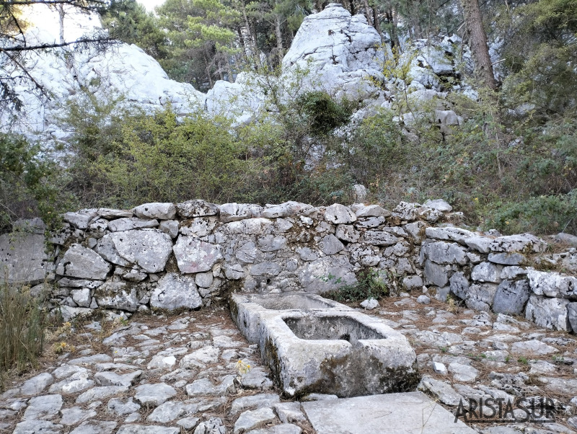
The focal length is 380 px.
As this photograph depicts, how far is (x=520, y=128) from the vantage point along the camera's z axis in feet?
22.7

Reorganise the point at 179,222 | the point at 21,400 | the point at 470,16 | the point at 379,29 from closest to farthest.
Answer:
the point at 21,400 → the point at 179,222 → the point at 470,16 → the point at 379,29

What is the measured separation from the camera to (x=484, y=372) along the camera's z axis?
8.27 feet

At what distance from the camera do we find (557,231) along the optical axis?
4332 mm

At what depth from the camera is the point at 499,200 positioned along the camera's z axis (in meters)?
5.52

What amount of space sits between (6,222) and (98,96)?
7.04m

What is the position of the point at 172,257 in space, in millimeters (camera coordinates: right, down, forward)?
(-1366, 469, 4441)

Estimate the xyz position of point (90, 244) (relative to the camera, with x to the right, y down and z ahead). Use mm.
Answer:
(-2209, 310, 4227)

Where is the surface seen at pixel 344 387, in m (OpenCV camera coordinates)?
(0.34, 1.04, 2.30)

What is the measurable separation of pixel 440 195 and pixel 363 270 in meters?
2.32

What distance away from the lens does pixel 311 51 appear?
643 inches

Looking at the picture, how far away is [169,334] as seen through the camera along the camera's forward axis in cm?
365

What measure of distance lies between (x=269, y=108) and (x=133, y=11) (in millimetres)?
4483

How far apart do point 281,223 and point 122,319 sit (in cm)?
211

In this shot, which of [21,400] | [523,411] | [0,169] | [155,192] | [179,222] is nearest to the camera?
[523,411]

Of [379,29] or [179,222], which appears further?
[379,29]

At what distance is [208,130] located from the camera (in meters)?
5.40

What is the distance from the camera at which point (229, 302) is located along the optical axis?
173 inches

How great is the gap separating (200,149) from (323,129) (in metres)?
3.95

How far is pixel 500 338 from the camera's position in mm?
3146

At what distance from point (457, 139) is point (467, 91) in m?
4.18

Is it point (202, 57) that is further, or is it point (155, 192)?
point (202, 57)
